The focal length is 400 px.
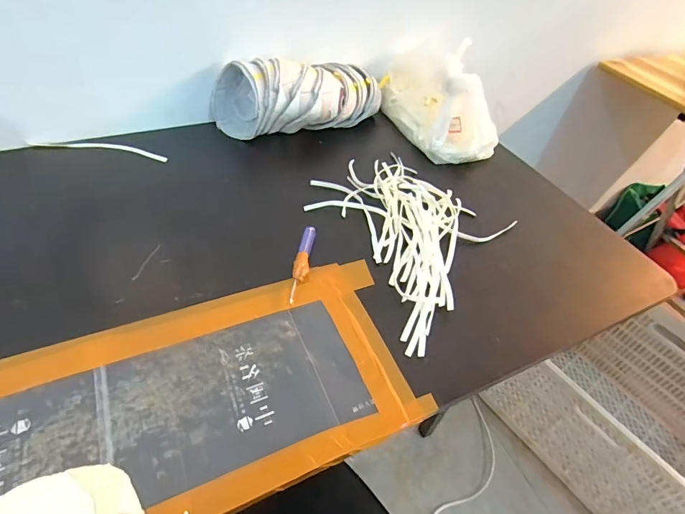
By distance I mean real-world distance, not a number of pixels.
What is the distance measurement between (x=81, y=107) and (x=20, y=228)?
0.799ft

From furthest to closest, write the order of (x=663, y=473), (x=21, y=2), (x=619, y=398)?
(x=619, y=398) > (x=663, y=473) > (x=21, y=2)

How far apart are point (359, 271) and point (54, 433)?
13.29 inches

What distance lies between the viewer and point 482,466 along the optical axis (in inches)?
42.27

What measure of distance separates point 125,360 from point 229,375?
4.07 inches

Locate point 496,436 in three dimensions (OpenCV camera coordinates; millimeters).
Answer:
(432, 504, 1135)

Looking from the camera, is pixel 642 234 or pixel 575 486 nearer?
pixel 575 486

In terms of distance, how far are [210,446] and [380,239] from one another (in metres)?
0.31

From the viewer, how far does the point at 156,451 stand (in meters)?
0.34

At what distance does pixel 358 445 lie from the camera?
0.36m

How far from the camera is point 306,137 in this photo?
728mm

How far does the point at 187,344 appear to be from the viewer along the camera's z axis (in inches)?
16.16

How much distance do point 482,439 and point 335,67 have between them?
1.01m

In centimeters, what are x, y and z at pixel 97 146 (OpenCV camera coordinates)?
(-38.5, -17.3, 63.6)

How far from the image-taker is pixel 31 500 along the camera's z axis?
174 millimetres

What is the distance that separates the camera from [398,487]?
102.3 cm

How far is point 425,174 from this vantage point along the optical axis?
0.70 metres

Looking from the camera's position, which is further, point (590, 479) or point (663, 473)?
point (590, 479)

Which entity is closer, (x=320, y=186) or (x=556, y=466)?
(x=320, y=186)

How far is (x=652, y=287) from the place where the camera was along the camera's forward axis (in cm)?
54.5

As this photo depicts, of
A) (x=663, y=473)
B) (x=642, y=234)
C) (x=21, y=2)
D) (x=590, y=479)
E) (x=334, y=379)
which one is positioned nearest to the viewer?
(x=334, y=379)

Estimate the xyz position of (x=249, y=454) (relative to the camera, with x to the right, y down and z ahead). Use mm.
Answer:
(-81, 172, 352)

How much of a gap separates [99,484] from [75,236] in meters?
0.41
